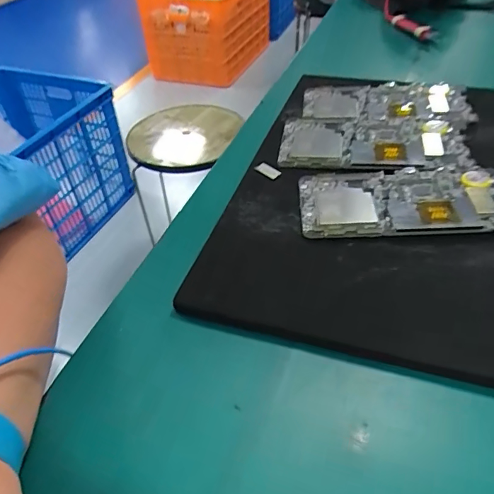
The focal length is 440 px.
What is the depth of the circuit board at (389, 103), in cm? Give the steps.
Opposite edges: (303, 96), (472, 109)
True size ≈ 16.7 cm
Apparent size = √((472 − 303)² + (109 − 96)²) = 169 px
Depth = focal length × true size ÷ apparent size = 440 × 16.7 ÷ 169 = 43.5 cm
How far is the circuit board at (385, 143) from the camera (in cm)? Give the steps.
Opposite edges: (279, 148), (468, 149)
True size ≈ 16.4 cm
Apparent size = √((468 − 279)² + (149 − 148)²) = 189 px
Depth = focal length × true size ÷ apparent size = 440 × 16.4 ÷ 189 = 38.2 cm
